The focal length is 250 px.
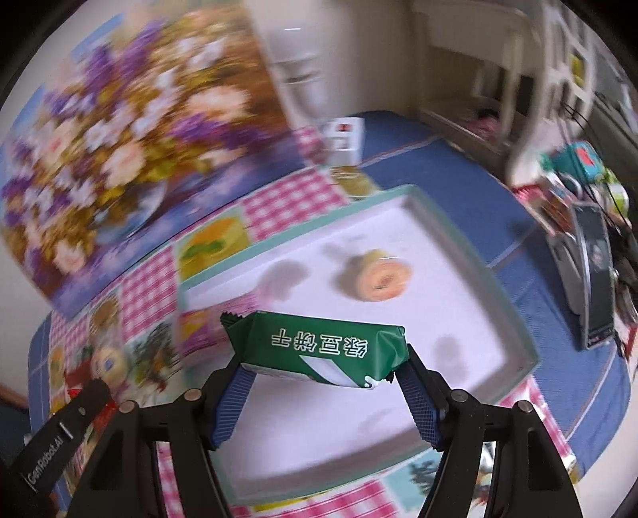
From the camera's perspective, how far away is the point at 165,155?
0.249m

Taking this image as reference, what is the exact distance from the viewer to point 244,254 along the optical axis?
0.244 metres

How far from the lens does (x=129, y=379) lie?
223 millimetres

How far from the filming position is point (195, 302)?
25.0 centimetres

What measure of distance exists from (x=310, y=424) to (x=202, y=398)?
0.136m

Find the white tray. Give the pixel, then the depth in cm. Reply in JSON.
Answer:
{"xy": [514, 319], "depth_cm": 16.5}

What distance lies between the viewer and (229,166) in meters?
0.298

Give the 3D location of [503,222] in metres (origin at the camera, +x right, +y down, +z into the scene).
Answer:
(0.225, -0.073, 0.239)

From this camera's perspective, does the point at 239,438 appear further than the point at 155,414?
Yes

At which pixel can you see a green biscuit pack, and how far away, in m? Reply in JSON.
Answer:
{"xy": [319, 347], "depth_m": 0.093}

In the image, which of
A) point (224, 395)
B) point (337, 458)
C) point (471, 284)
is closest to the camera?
point (224, 395)

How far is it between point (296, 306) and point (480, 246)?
0.210m

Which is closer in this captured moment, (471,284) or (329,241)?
(471,284)

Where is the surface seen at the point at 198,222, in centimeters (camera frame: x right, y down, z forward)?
(-18.8, -8.7, 32.8)

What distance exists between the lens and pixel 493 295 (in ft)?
0.610

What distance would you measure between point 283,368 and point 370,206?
0.698 feet

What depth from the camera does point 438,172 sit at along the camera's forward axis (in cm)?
29.6

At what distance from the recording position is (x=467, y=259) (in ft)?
0.687

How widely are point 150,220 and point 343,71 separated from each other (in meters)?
0.425
